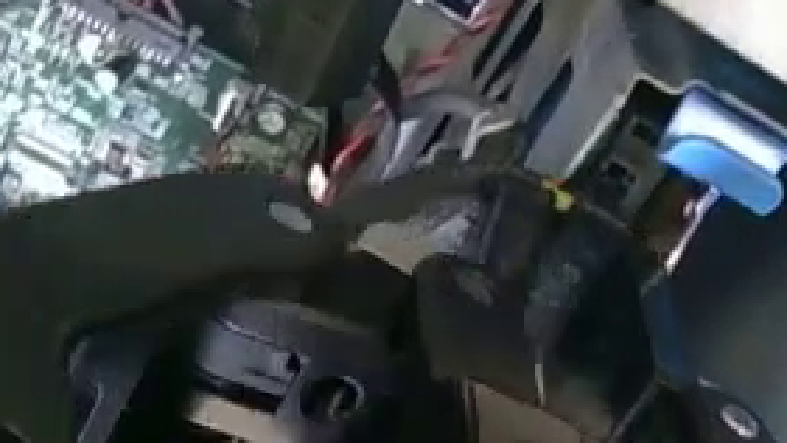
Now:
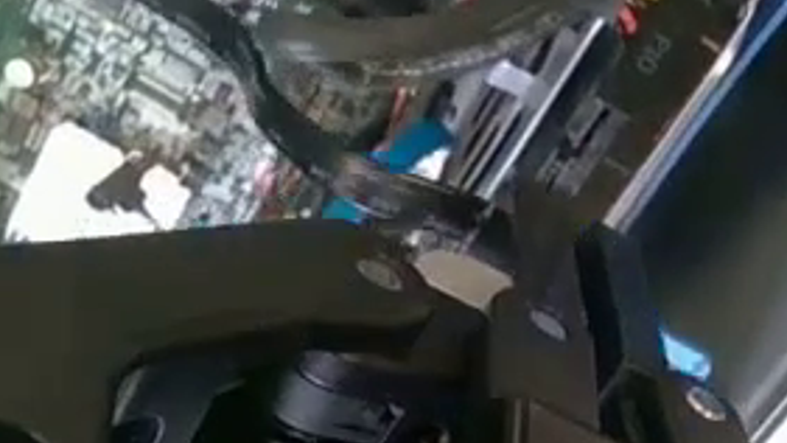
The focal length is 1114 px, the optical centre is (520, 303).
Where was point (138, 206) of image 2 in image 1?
hidden
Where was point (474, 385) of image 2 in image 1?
on the gripper
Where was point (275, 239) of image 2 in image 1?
on the gripper
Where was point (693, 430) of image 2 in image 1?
on the gripper
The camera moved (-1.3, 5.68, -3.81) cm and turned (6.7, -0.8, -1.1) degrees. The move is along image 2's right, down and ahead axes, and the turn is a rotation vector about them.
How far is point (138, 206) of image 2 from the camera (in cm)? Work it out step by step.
In image 1: hidden, so can't triangulate
Estimated depth ≈ 34.4 cm
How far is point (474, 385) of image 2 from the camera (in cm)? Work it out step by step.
In image 1: it moves with the camera, so can't triangulate
Estimated depth ≈ 10.8 cm
